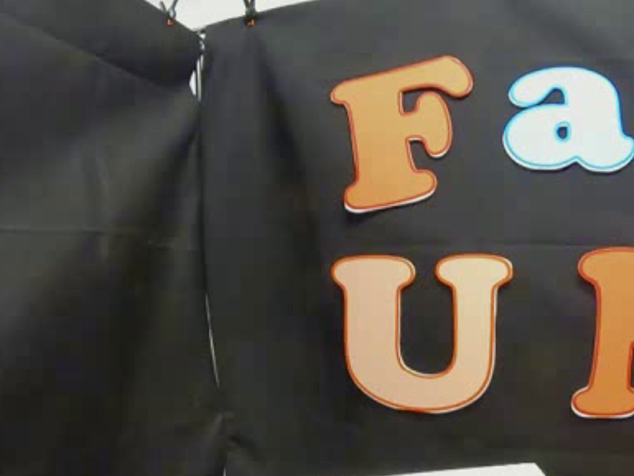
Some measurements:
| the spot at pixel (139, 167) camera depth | 91 cm |
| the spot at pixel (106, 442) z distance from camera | 75 cm |
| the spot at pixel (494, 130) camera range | 80 cm |
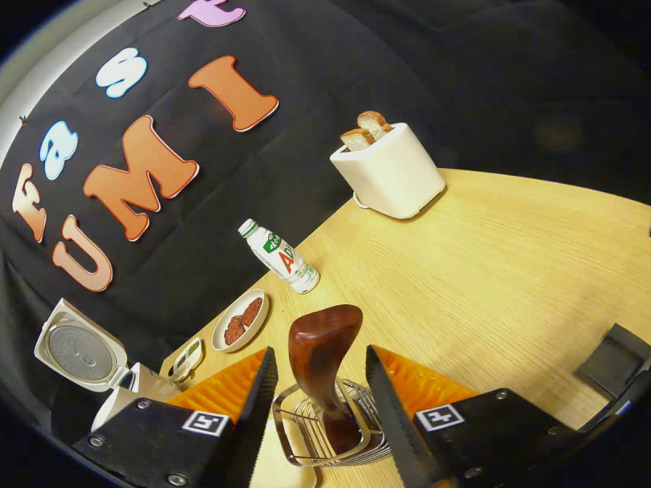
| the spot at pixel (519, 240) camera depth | 25 cm |
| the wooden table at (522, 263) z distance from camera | 23 cm |
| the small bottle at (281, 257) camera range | 46 cm |
